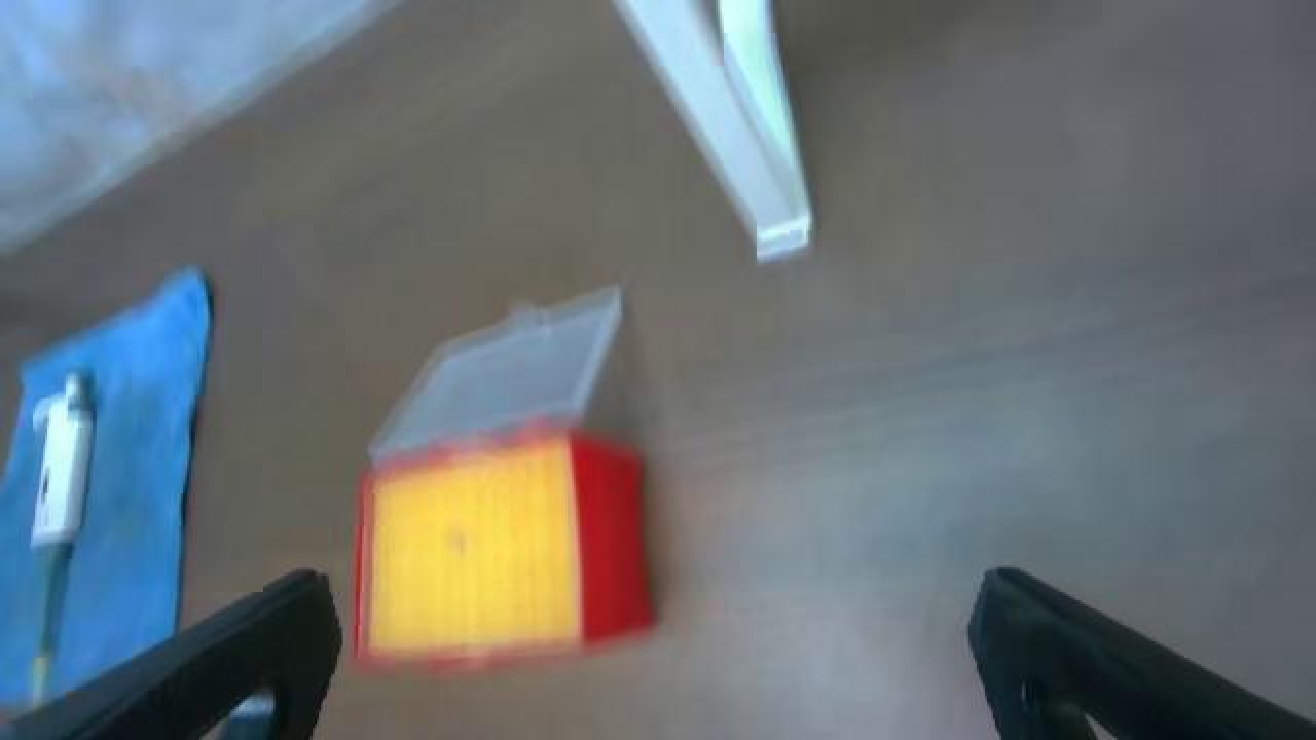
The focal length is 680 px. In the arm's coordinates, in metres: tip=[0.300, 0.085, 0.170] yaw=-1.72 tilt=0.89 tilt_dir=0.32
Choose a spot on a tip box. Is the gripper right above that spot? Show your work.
Tip box: at (504, 545)
Spot straight below the gripper: (891, 575)
Error right in the image ≈ -0.142 m
Error up in the image ≈ 0.007 m
Image right, in the arm's axes = (cos(yaw), sin(yaw)) = (cos(-1.72), sin(-1.72)) = (-0.149, -0.989)
Image up, in the arm's axes = (-sin(yaw), cos(yaw)) = (0.989, -0.149)
Move = error right × image right + error up × image up = -0.142 × (-0.149, -0.989) + 0.007 × (0.989, -0.149) = (0.028, 0.139) m
Goal = tip + move = (0.300, 0.085) + (0.028, 0.139) = (0.328, 0.224) m
Length of the move = √(0.028² + 0.139²) = 0.142 m
Lined up (within 0.02 m)? 0.142 ≥ 0.02, so no
